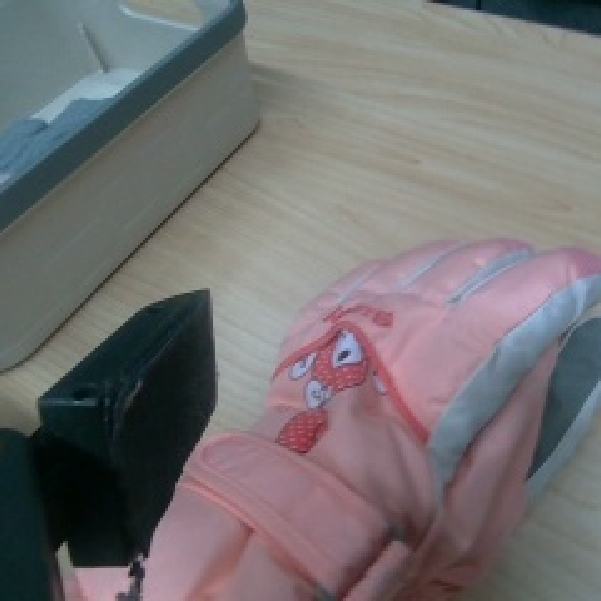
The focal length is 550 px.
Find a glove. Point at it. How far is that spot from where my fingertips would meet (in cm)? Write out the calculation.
Where the fingertips would meet: at (407, 331), depth ≈ 11.2 cm
Glove: at (356, 502), depth ≈ 13.6 cm
Forward = object depth − fingertip depth = 13.6 − 11.2 = 2.4 cm
Right of the fingertips ≈ -1.1 cm
Down from the fingertips ≈ 4.4 cm
Total distance = √(forward² + right² + down²) = √(2.4² + (-1.1)² + 4.4²) = 5.1 cm
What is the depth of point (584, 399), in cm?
21.7
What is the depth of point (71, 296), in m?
0.293
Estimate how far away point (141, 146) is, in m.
0.293
